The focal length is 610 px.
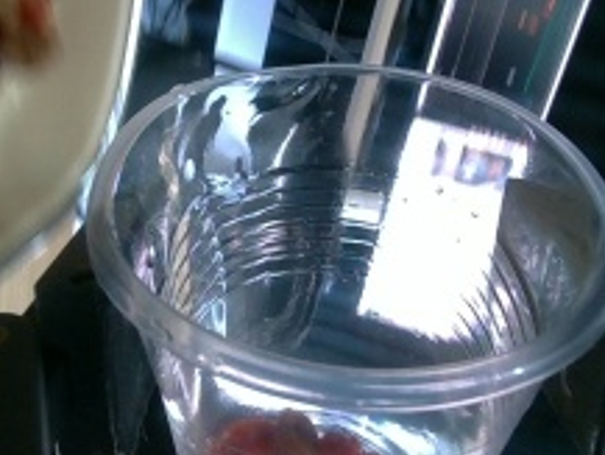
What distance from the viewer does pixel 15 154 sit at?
15.6cm

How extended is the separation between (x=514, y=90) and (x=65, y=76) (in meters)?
1.737

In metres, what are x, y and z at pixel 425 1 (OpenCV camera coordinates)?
(0.335, -0.620, 1.646)

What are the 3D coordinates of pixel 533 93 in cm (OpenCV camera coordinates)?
(65.4, -38.1, 172.8)

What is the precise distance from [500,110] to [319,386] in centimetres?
6.2

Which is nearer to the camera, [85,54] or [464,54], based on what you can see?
[85,54]

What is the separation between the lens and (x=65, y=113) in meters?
0.163

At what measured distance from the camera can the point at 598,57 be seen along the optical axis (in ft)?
6.152

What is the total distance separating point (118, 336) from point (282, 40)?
1916 mm

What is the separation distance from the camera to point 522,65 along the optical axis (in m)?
1.693

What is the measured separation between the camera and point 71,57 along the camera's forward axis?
16.1 centimetres

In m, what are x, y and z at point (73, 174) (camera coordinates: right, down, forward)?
(-0.062, -0.014, 0.162)

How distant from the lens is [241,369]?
61 mm

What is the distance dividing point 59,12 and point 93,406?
120mm

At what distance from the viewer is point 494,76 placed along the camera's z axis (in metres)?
1.716

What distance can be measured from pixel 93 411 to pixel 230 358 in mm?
27

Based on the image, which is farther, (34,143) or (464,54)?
(464,54)

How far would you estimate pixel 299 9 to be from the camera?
6.084ft

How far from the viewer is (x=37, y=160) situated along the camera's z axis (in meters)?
0.158
